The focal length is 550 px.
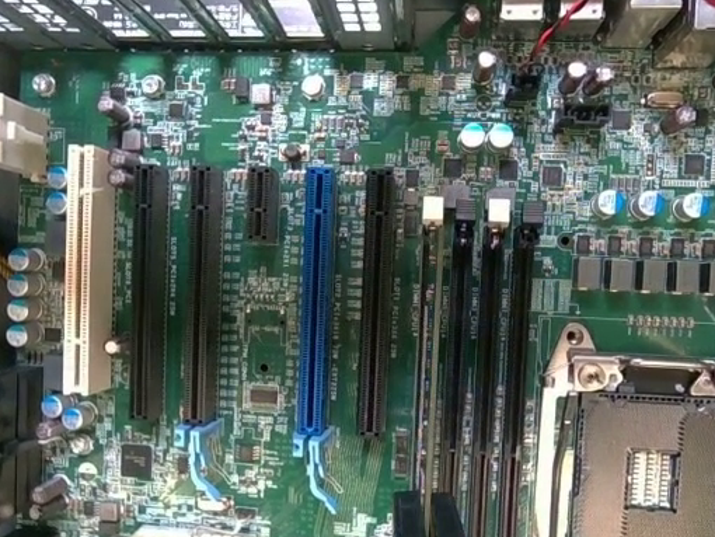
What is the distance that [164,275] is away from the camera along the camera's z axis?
20.1 cm

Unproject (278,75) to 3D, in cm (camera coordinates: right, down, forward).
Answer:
(-2.8, -6.8, 20.0)

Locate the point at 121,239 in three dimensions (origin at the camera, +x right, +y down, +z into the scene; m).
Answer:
(-0.086, -0.011, 0.205)

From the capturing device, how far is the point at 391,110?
19.4 centimetres

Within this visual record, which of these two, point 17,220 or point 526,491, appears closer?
point 526,491

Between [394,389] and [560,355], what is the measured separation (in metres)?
0.058

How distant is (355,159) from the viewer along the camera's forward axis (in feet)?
0.641

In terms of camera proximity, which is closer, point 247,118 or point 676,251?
point 676,251

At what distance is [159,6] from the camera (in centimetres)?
17.7

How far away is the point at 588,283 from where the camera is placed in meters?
0.180

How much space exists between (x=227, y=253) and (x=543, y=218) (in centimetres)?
10.9

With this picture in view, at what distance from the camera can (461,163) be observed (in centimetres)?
19.1

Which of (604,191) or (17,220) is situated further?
(17,220)

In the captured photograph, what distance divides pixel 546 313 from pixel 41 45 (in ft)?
0.669

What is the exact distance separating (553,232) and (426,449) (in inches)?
3.39

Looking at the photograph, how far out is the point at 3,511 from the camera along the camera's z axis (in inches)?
7.51

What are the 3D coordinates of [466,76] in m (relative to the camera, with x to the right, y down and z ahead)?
(0.037, -0.066, 0.191)

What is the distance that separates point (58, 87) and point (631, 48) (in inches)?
8.01

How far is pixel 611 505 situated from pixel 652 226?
9.6cm

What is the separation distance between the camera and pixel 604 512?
0.588 ft

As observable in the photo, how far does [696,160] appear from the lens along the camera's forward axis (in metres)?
0.180
